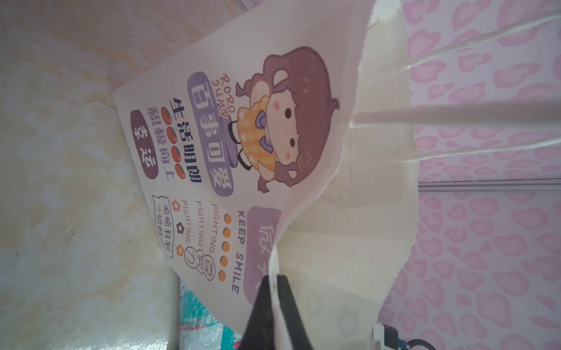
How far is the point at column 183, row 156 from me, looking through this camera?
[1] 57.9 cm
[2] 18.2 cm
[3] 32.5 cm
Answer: 2
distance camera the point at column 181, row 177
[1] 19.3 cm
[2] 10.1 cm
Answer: 1
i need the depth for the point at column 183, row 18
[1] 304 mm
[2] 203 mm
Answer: 1
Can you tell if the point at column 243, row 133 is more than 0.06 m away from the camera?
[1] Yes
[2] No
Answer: 1
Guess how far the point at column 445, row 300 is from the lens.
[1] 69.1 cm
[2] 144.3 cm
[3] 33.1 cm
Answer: 1
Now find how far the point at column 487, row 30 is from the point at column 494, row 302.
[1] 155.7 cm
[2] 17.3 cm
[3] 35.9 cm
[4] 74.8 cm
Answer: 4
